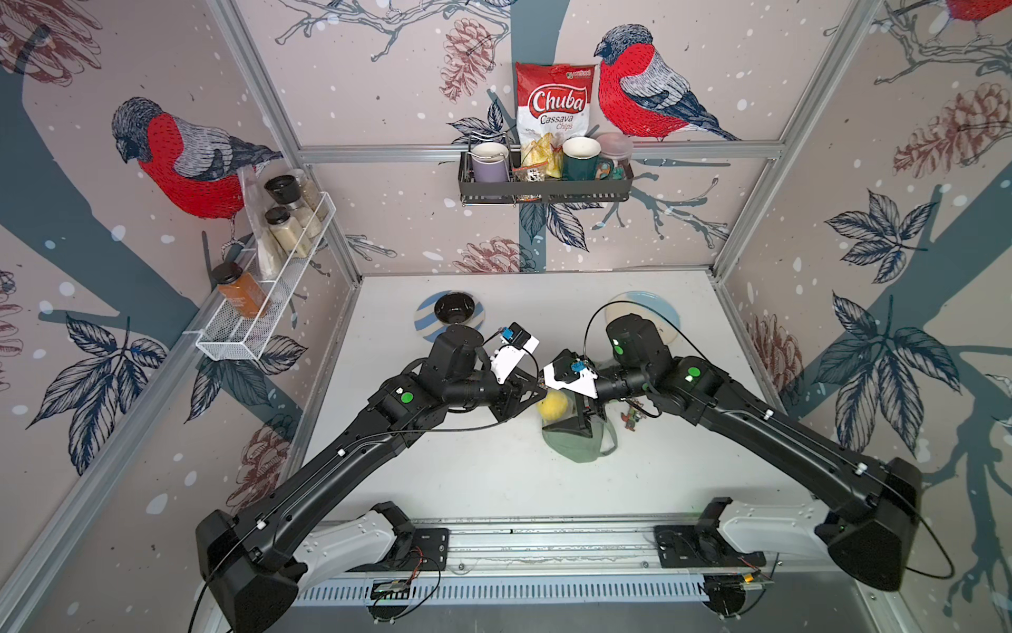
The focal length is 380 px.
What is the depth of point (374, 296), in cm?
119.4
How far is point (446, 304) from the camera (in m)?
1.074
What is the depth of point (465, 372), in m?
0.549
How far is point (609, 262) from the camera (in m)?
1.266
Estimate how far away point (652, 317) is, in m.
1.118
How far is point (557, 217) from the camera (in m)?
1.160
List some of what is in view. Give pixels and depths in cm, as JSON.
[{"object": "black bowl", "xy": [449, 304], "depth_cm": 107.6}]
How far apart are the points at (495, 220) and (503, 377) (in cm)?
66.5
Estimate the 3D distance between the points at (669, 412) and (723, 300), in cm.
82.7
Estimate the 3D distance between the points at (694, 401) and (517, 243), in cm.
81.8
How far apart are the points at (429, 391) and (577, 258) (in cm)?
82.4
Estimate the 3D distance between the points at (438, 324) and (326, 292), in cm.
35.7
